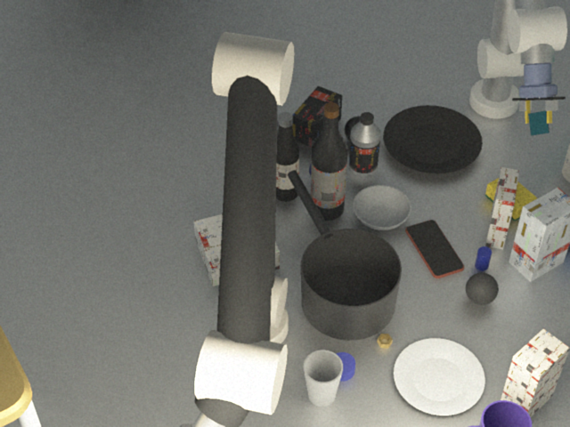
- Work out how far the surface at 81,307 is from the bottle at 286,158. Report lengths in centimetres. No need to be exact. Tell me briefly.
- Roughly 53 cm in a straight line.
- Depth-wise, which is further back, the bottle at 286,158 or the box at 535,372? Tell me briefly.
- The bottle.
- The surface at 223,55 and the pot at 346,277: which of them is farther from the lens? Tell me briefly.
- Probably the pot at 346,277.
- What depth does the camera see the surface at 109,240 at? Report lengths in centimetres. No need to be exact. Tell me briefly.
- Close to 220 cm.
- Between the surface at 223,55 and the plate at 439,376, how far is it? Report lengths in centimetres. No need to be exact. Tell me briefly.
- I'd say 80 cm.
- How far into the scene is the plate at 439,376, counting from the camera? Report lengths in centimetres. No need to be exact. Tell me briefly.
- Around 196 cm.
